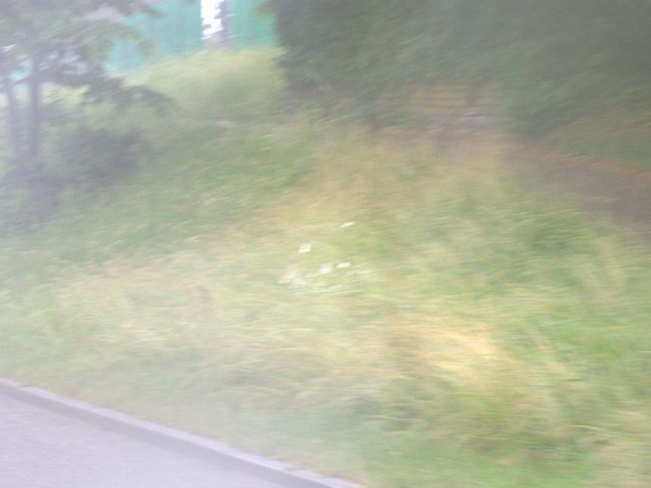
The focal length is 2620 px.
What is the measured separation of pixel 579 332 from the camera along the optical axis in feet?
42.4

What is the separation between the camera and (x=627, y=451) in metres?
10.9

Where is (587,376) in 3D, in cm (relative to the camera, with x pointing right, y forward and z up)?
(115, 1154, -58)

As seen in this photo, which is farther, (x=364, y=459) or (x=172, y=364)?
(x=172, y=364)

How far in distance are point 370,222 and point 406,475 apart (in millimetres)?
7827

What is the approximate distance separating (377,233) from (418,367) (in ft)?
17.3

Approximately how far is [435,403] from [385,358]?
38.9 inches

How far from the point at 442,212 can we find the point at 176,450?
511cm

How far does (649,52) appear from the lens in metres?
29.9

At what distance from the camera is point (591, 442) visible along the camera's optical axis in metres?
11.4

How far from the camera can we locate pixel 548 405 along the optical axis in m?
12.1

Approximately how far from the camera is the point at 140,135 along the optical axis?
101 ft

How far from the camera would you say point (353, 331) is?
14.6m

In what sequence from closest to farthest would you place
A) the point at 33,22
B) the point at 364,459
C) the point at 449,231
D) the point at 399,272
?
the point at 364,459, the point at 399,272, the point at 449,231, the point at 33,22

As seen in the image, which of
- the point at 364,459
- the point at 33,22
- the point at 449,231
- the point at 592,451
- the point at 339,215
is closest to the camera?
the point at 592,451

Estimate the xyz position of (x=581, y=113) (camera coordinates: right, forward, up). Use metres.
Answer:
(2.85, 29.32, 1.45)

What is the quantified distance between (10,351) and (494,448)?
8511 millimetres

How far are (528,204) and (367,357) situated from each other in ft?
13.5

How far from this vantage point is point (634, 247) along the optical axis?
15.8m

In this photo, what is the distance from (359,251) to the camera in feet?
61.2

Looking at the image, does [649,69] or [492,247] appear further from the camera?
[649,69]

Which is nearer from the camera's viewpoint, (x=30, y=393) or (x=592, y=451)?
(x=592, y=451)

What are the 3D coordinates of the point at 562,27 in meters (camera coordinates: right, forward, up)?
(2.73, 30.22, 2.48)
